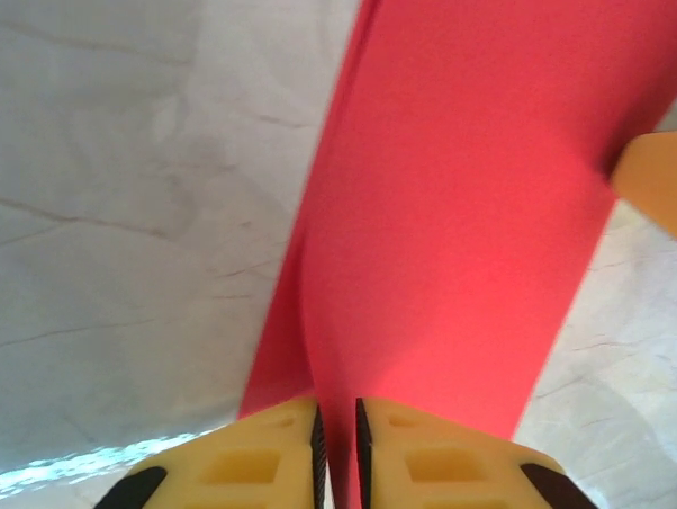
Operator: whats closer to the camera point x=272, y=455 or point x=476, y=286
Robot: point x=272, y=455
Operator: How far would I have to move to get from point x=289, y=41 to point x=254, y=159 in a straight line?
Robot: 1.9 cm
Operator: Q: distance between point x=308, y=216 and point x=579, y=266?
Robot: 9.1 cm
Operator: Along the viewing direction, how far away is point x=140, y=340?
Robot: 7.9 cm
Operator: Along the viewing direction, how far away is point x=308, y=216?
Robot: 8.4 cm
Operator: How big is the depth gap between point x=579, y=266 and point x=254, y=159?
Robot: 5.6 cm
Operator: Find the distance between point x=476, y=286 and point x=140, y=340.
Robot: 7.9 cm
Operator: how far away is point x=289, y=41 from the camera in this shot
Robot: 6.9 cm
